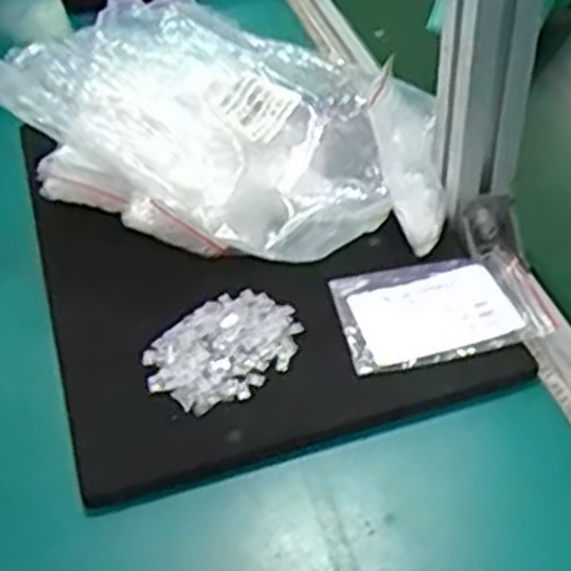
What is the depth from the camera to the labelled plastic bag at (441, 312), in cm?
52.8
